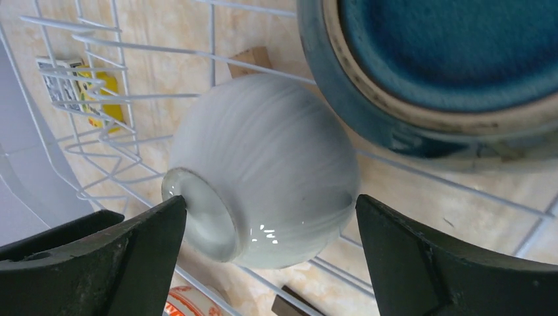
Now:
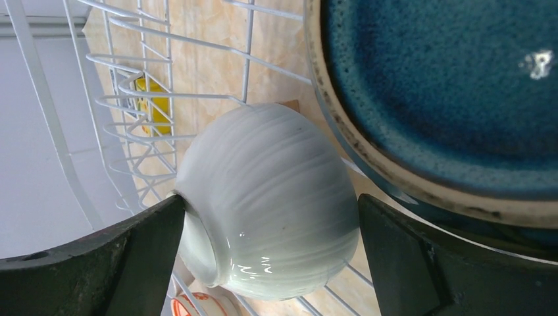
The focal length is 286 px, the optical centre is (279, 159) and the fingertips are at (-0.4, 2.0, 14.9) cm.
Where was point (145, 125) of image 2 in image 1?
[93, 118]
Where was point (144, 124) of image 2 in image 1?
[92, 117]
